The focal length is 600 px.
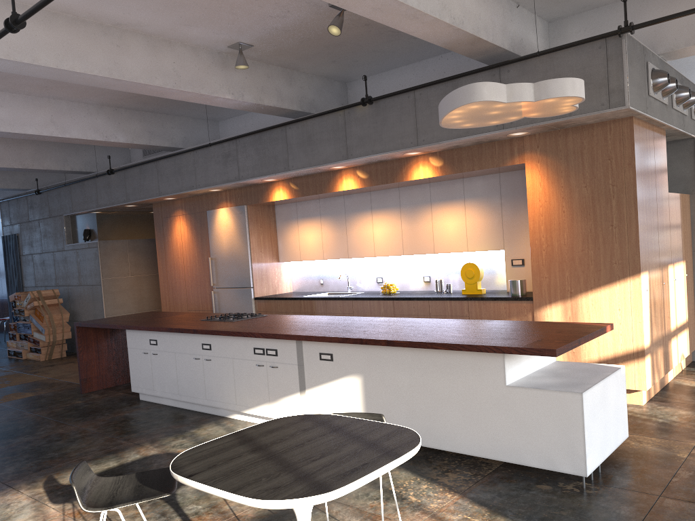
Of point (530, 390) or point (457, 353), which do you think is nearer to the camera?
point (530, 390)

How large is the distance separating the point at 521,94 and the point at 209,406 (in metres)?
4.54

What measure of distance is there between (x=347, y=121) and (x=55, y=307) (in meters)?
7.69

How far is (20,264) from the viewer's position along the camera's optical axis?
519 inches

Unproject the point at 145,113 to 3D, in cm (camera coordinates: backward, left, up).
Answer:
(-912, 345, 243)

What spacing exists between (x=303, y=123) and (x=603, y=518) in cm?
560

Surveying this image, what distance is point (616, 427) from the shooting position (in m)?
4.37

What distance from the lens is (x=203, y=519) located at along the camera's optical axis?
3914 millimetres

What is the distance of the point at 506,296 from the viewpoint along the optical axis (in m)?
6.50

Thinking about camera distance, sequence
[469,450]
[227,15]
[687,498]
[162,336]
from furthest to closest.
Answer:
[162,336] → [227,15] → [469,450] → [687,498]

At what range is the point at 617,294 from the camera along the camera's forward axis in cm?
573

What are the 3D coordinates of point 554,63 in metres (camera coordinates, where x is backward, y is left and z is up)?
(-5.44, -1.64, 1.90)

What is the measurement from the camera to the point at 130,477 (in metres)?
2.80

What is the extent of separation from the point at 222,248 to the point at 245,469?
297 inches

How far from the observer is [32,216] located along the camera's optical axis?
12.6 m

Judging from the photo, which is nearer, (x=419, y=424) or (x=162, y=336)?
(x=419, y=424)

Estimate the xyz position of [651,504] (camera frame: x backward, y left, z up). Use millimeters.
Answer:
(-3682, -1705, -1414)

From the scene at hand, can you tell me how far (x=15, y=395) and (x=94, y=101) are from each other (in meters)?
4.19

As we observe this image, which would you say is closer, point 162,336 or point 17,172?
point 162,336

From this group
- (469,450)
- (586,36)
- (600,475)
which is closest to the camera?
(600,475)

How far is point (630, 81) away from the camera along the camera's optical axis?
16.9 feet

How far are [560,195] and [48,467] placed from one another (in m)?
5.33

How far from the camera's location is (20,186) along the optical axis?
1302cm
